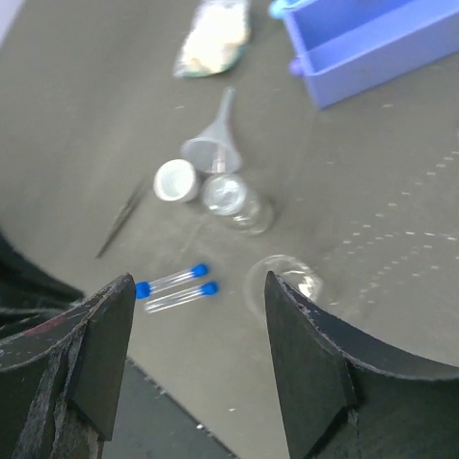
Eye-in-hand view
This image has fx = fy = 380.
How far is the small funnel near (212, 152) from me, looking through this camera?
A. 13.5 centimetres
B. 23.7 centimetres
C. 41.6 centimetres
C
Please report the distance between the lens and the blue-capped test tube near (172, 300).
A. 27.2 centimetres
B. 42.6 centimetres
B
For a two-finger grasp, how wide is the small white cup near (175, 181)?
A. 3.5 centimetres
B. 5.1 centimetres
B
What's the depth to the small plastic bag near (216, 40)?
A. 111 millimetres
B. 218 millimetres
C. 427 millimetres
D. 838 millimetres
C
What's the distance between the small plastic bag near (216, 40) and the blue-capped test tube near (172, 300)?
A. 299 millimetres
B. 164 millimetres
A
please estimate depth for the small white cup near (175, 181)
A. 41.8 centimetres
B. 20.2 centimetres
A
